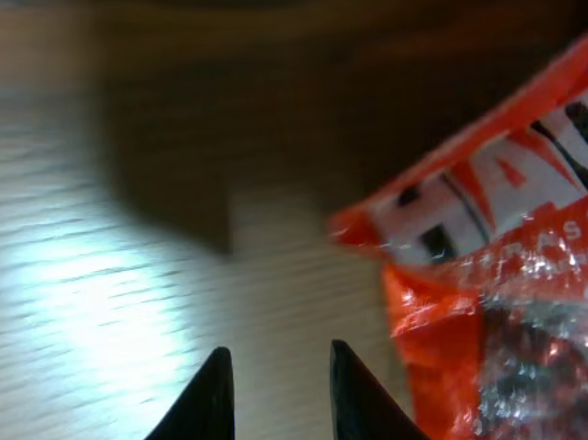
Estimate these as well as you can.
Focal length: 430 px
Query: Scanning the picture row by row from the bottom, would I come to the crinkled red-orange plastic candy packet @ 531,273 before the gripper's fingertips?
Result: no
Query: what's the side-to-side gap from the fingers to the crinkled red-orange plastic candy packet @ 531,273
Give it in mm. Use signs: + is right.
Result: +64
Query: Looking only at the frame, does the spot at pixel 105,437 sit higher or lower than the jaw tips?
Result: lower
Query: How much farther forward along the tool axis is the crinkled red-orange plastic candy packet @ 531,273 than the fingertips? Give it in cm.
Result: 1.8
